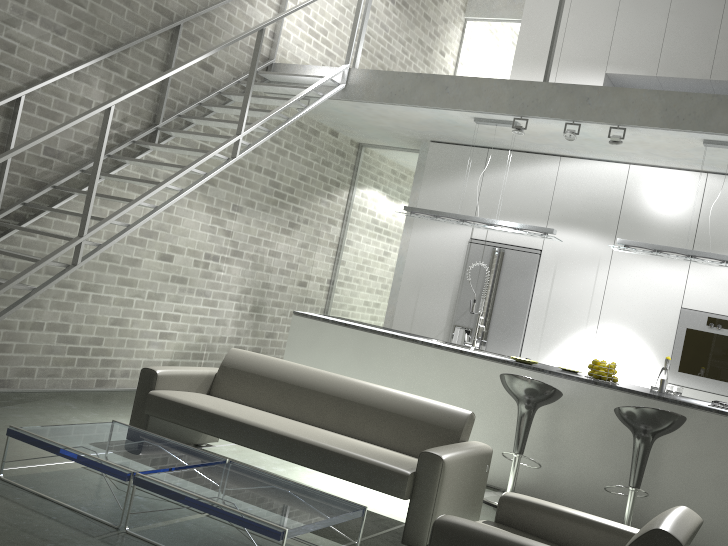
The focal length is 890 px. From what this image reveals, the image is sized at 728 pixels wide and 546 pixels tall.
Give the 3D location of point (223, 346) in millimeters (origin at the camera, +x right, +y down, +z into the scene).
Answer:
(-1414, 738, 8889)

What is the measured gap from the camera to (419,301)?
936cm

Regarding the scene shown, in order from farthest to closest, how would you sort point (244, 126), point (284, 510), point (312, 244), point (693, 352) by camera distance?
point (312, 244) > point (693, 352) > point (244, 126) > point (284, 510)

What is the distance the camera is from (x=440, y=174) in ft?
30.9

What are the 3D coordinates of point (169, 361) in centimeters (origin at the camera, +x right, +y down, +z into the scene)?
(-180, 82, 817)

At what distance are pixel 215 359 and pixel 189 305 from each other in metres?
0.78

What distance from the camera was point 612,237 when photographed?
8562 millimetres

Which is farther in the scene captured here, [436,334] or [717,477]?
[436,334]

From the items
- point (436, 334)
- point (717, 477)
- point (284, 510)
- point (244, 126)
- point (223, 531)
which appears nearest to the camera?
point (284, 510)

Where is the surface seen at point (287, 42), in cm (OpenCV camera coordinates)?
(-78, -234, 893)

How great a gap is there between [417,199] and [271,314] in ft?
6.56

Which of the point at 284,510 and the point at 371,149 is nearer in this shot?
the point at 284,510

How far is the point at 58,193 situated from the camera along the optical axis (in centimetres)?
663

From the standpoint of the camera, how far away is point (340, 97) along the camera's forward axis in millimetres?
8311

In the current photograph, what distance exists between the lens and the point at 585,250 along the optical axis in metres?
8.66

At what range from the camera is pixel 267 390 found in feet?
19.1

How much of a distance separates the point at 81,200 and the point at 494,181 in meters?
4.24

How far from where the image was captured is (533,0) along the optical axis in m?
11.4

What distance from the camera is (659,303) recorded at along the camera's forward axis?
27.3ft

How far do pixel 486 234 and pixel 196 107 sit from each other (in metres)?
3.21

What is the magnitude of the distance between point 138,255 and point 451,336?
3336mm

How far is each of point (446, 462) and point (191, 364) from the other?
4359 mm

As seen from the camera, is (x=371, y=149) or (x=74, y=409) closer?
(x=74, y=409)
